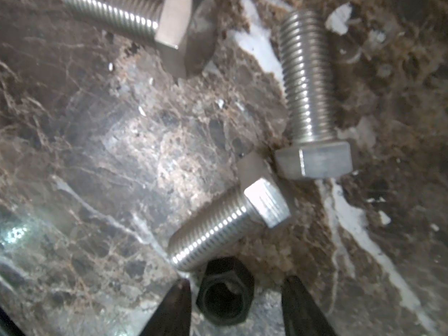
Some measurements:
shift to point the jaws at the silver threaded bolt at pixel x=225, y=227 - left 0.3 cm / up 2.9 cm
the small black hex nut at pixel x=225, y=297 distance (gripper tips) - 0.8 cm
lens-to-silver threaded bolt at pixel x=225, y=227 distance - 8.2 cm
